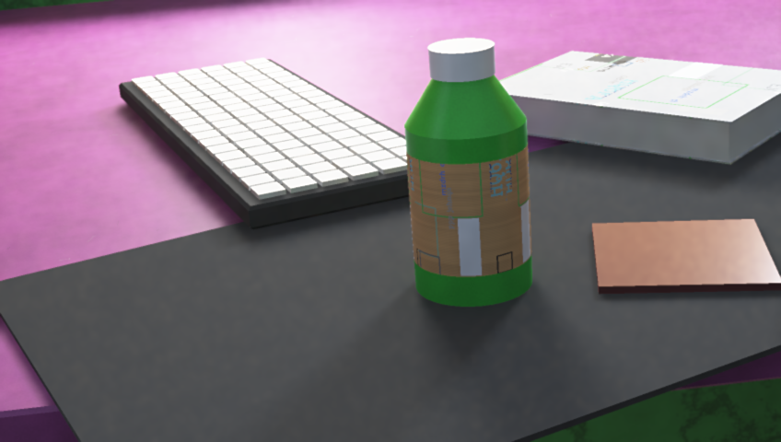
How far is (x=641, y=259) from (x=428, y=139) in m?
0.128

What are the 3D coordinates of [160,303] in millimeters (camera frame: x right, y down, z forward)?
(-112, 40, 600)

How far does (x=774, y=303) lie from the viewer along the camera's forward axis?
1.804 ft

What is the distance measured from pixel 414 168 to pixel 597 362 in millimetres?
123

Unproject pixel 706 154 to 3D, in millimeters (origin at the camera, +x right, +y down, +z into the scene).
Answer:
(191, -40, 743)

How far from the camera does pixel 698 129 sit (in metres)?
0.741

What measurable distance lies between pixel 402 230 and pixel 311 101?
23.6 cm

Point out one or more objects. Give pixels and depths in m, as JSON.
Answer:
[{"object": "keyboard", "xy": [272, 140], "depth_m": 0.793}]

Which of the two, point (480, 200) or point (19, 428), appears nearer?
point (19, 428)

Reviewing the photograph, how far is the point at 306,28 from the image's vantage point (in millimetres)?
1236

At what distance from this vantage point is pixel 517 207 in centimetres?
56.3

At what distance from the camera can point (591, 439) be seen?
1762mm

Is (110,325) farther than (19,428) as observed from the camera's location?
Yes

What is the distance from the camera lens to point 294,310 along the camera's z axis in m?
0.581

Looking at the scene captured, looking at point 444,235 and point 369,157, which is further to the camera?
point 369,157

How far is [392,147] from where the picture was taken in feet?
2.492

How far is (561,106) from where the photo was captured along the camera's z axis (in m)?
0.799

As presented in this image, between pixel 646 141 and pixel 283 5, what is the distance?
0.690 meters
